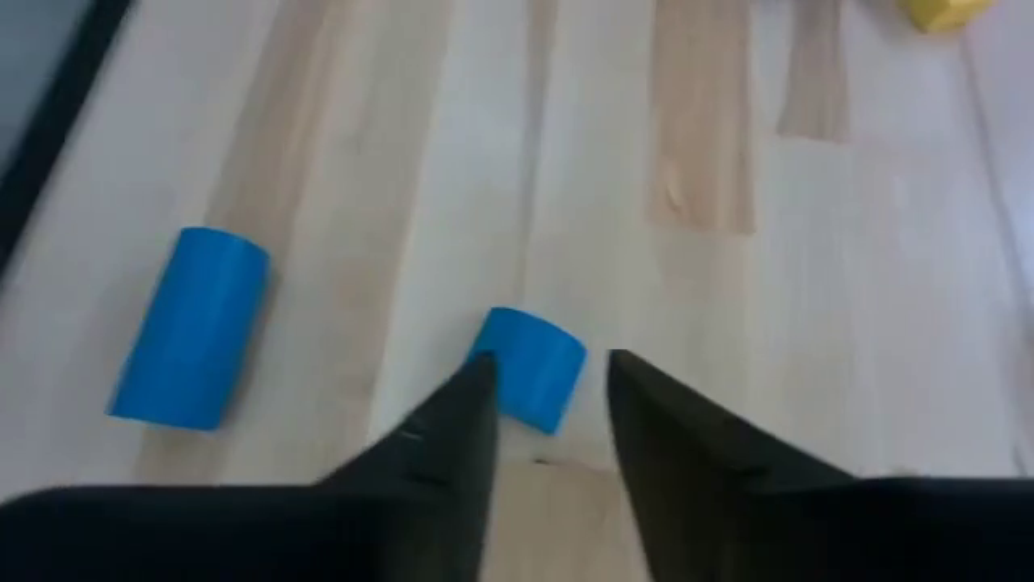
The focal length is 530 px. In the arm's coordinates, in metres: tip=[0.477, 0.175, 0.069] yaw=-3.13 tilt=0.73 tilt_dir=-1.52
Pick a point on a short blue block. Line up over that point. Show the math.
Short blue block: pixel (530, 371)
Going straight down, the gripper lands at: (553, 418)
Offset right in the image ≈ -0.007 m
Offset up in the image ≈ 0.014 m
Image right, in the arm's axes = (cos(yaw), sin(yaw)) = (cos(-3.13), sin(-3.13)) = (-1.000, -0.012)
Image up, in the arm's axes = (-sin(yaw), cos(yaw)) = (0.012, -1.000)
Move = offset right * image right + offset up * image up = -0.007 * (-1.000, -0.012) + 0.014 * (0.012, -1.000) = (0.007, -0.014) m
New position = tip + move = (0.477, 0.175) + (0.007, -0.014) = (0.484, 0.161) m
Distance to move = sqrt(0.007^2 + (-0.014)^2) = 0.016 m
Lined up before the move (within 0.02 m)? 0.016 < 0.02, so yes
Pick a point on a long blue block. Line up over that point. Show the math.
Long blue block: pixel (191, 328)
Going straight down, the gripper lands at: (553, 418)
Offset right in the image ≈ -0.111 m
Offset up in the image ≈ 0.023 m
Image right, in the arm's axes = (cos(yaw), sin(yaw)) = (cos(-3.13), sin(-3.13)) = (-1.000, -0.012)
Image up, in the arm's axes = (-sin(yaw), cos(yaw)) = (0.012, -1.000)
Move = offset right * image right + offset up * image up = -0.111 * (-1.000, -0.012) + 0.023 * (0.012, -1.000) = (0.111, -0.022) m
New position = tip + move = (0.477, 0.175) + (0.111, -0.022) = (0.588, 0.153) m
Distance to move = sqrt(0.111^2 + (-0.022)^2) = 0.113 m
Lined up before the move (within 0.02 m)? 0.113 >= 0.02, so no
